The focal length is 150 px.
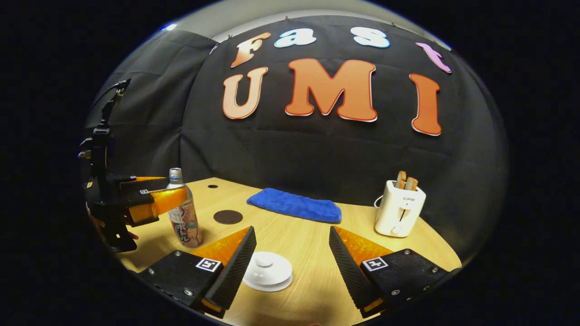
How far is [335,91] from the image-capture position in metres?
0.507

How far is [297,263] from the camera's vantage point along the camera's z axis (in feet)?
0.843

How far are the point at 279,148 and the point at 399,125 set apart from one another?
21.42 inches

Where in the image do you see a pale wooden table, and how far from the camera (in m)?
[308,244], 0.334 m

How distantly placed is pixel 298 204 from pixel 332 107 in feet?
1.538

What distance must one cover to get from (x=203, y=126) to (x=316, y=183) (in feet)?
2.882

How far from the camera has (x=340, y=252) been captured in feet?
0.324

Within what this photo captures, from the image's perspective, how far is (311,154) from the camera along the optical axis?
2.025 feet

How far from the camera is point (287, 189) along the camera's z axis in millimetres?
704

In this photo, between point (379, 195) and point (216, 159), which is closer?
point (379, 195)

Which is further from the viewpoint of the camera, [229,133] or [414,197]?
[229,133]

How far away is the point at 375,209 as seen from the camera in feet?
1.804

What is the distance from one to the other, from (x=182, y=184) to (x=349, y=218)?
0.548m

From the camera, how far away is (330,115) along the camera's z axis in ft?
1.797

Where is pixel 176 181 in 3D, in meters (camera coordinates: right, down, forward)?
(-0.236, 0.035, 0.224)

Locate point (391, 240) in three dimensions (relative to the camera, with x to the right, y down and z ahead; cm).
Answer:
(30.2, 25.4, 30.6)

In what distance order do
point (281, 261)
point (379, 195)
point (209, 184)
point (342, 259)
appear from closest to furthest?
point (342, 259) < point (281, 261) < point (379, 195) < point (209, 184)

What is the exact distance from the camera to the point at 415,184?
0.327 m
